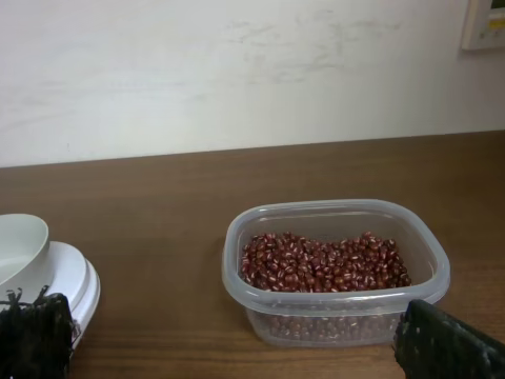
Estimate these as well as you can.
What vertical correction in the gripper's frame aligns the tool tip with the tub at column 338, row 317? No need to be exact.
It's 9 cm down in the gripper's frame.
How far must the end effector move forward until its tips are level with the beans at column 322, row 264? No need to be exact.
Close to 15 cm.
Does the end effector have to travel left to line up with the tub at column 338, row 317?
no
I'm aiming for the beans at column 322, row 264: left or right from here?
The answer is right.
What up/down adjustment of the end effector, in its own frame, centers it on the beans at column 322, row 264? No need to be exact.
Shift 10 cm down.
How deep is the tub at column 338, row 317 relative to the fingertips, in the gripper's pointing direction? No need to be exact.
Approximately 9 cm.
